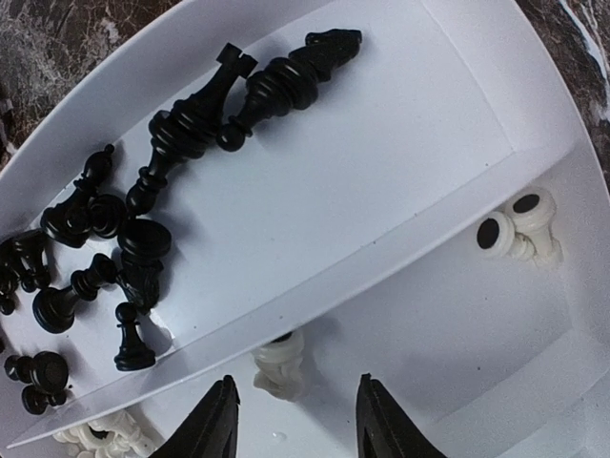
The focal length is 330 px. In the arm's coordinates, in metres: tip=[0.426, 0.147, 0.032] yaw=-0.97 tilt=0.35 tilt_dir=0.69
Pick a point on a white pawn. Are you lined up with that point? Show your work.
White pawn: pixel (498, 240)
Going straight down, the gripper lands at: (298, 382)
Offset right in the image ≈ 0.062 m
Offset up in the image ≈ 0.048 m
Image right, in the arm's axes = (cos(yaw), sin(yaw)) = (cos(-0.97), sin(-0.97)) = (0.565, -0.825)
Image up, in the arm's axes = (-sin(yaw), cos(yaw)) = (0.825, 0.565)
Move = offset right · image right + offset up · image up = 0.062 · (0.565, -0.825) + 0.048 · (0.825, 0.565) = (0.075, -0.024) m
New position = tip + move = (0.426, 0.147) + (0.075, -0.024) = (0.501, 0.123) m
Length of the move = √(0.075² + (-0.024)²) = 0.079 m
Lined up (within 0.02 m)? 0.079 ≥ 0.02, so no
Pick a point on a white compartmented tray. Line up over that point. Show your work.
White compartmented tray: pixel (452, 110)
Going straight down, the gripper lands at: (298, 382)
Offset right in the image ≈ 0.050 m
Offset up in the image ≈ 0.089 m
Image right, in the arm's axes = (cos(yaw), sin(yaw)) = (cos(-0.97), sin(-0.97)) = (0.565, -0.825)
Image up, in the arm's axes = (-sin(yaw), cos(yaw)) = (0.825, 0.565)
Move = offset right · image right + offset up · image up = 0.050 · (0.565, -0.825) + 0.089 · (0.825, 0.565) = (0.102, 0.009) m
New position = tip + move = (0.426, 0.147) + (0.102, 0.009) = (0.528, 0.156) m
Length of the move = √(0.102² + 0.009²) = 0.102 m
Lined up before the move (within 0.02 m)? 0.102 ≥ 0.02, so no
